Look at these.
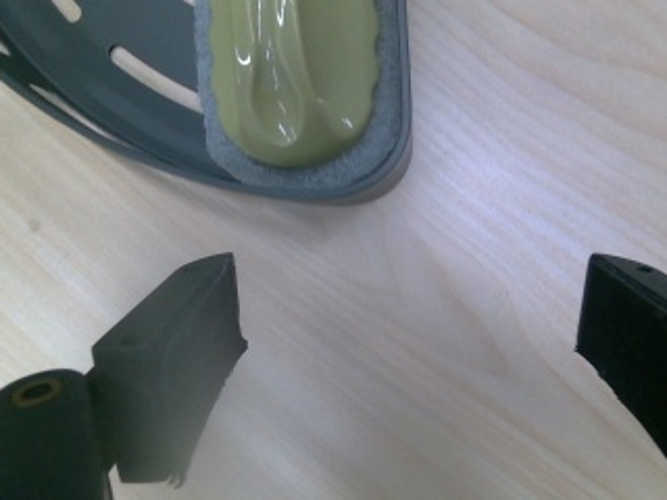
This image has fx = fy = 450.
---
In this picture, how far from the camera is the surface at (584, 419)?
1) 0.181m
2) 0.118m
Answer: 1
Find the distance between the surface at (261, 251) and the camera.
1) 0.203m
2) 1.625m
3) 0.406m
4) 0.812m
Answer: 1
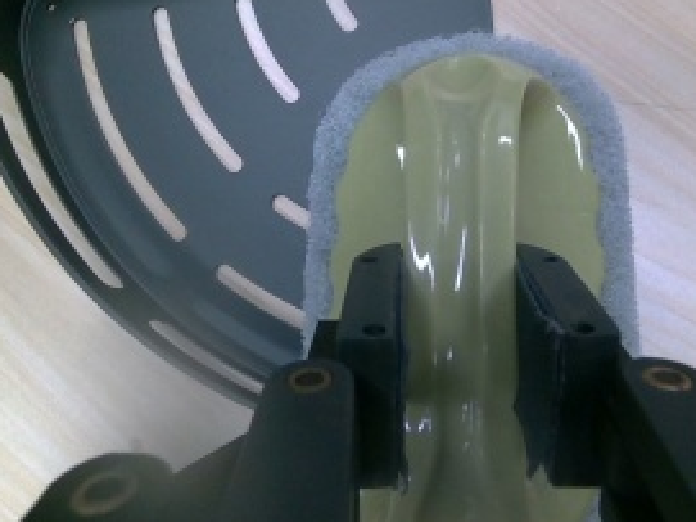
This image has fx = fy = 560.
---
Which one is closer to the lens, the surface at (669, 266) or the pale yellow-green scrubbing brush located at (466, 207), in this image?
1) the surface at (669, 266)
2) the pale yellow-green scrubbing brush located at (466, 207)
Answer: 2
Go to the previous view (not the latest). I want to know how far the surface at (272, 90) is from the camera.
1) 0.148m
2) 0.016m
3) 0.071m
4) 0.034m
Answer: 1
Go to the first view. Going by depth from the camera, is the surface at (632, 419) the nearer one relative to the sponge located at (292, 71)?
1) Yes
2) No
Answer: 2
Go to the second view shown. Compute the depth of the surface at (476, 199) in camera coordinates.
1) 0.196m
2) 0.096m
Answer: 2
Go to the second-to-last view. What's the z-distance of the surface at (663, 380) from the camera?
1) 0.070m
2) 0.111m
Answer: 1
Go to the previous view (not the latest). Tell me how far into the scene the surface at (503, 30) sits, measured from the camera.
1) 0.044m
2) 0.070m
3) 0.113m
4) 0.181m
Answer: 4
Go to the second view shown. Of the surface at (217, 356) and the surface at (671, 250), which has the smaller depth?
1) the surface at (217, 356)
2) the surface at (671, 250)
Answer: 2
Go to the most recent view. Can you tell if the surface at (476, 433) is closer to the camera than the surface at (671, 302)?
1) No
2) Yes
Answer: 2
